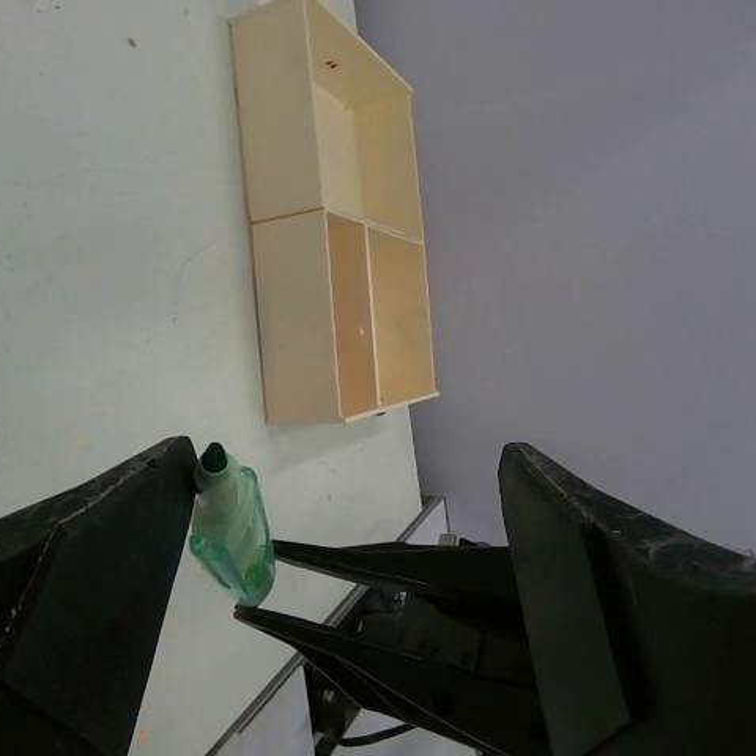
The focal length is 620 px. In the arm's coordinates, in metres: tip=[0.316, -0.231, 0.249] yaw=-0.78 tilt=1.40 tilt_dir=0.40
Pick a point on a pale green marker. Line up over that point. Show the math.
Pale green marker: at (230, 536)
Going straight down, the gripper lands at: (231, 460)
Offset right in the picture: about 0.015 m
Offset up in the picture: about -0.019 m
Picture right, in the arm's axes = (cos(yaw), sin(yaw)) = (cos(-0.78), sin(-0.78)) = (0.711, -0.703)
Picture up, in the arm's axes = (-sin(yaw), cos(yaw)) = (0.703, 0.711)
Move = offset right * picture right + offset up * picture up = 0.015 * (0.711, -0.703) + (-0.019) * (0.703, 0.711) = (-0.003, -0.024) m
New position = tip + move = (0.316, -0.231) + (-0.003, -0.024) = (0.313, -0.255) m
Length of the move = sqrt((-0.003)^2 + (-0.024)^2) = 0.024 m
Lined up before moving (within 0.02 m)? 0.024 >= 0.02, so no
